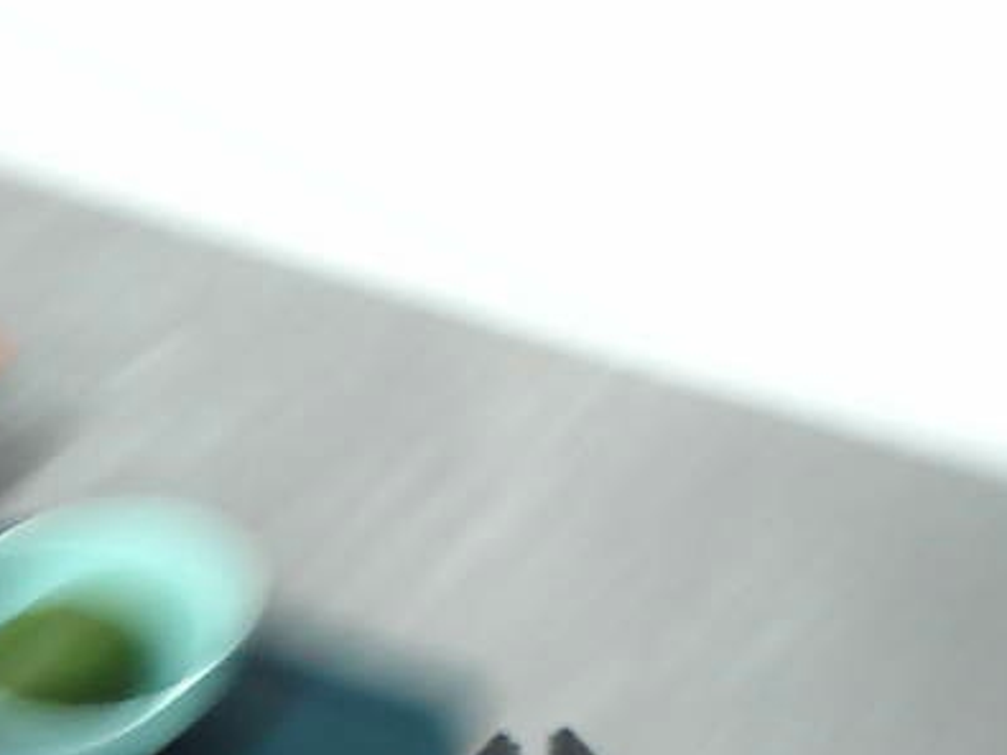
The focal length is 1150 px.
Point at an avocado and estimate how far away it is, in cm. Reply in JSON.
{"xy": [62, 654], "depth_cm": 43.4}
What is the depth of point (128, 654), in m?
0.450
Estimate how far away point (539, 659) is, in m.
0.540
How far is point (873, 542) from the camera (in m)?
0.647
